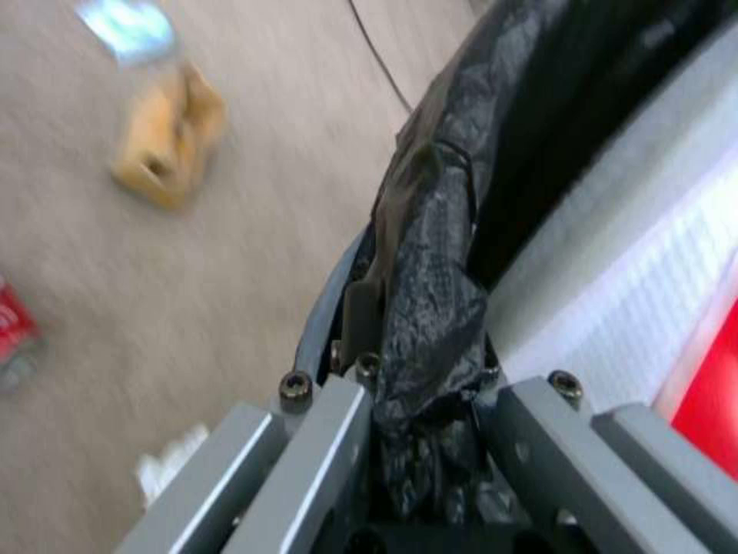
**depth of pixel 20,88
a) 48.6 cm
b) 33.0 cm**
a)

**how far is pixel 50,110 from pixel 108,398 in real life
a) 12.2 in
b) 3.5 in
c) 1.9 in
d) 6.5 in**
a)

